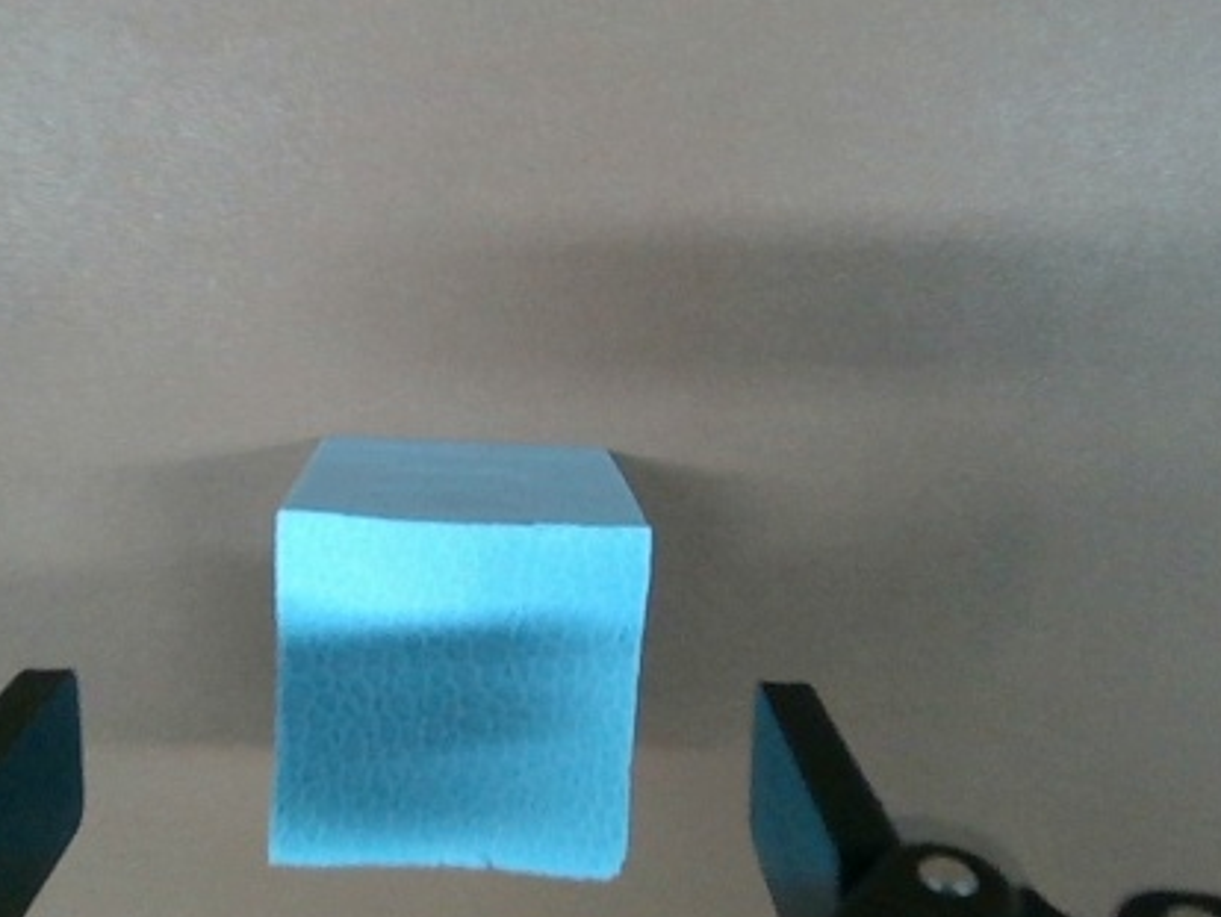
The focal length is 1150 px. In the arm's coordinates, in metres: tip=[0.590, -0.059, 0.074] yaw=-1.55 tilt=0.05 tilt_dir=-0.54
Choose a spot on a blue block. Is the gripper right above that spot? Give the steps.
Blue block: pixel (455, 656)
Spot straight below the gripper: (420, 723)
Error right in the image ≈ 0.005 m
Error up in the image ≈ 0.011 m
Image right, in the arm's axes = (cos(yaw), sin(yaw)) = (cos(-1.55), sin(-1.55)) = (0.021, -1.000)
Image up, in the arm's axes = (-sin(yaw), cos(yaw)) = (1.000, 0.021)
Move = error right · image right + error up · image up = 0.005 · (0.021, -1.000) + 0.011 · (1.000, 0.021) = (0.011, -0.005) m
Goal = tip + move = (0.590, -0.059) + (0.011, -0.005) = (0.601, -0.064) m
Distance to move = √(0.011² + (-0.005)²) = 0.012 m
Lined up (within 0.02 m)? 0.012 < 0.02, so yes
